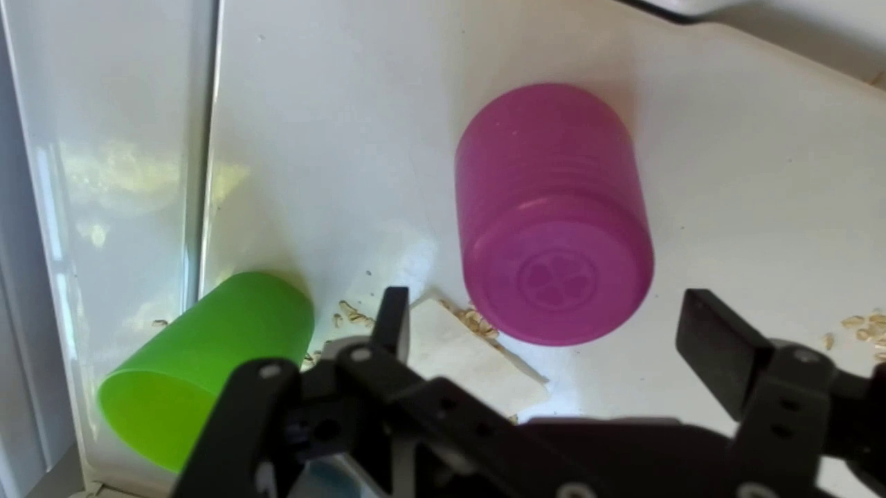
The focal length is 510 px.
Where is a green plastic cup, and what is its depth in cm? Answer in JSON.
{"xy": [247, 324], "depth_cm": 23.8}
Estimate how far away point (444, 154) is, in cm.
22.6
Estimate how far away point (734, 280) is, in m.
0.242
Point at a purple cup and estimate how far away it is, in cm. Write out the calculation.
Pixel: (558, 261)
Opposite edges: (460, 232), (642, 198)
Size in the image = sqrt((642 - 460)**2 + (232 - 198)**2) = 185 px
Real size ~ 5.6 cm
Distance = focal length * real size / size in the image = 510 * 5.6 / 185 = 15.4 cm
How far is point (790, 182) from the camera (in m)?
0.212
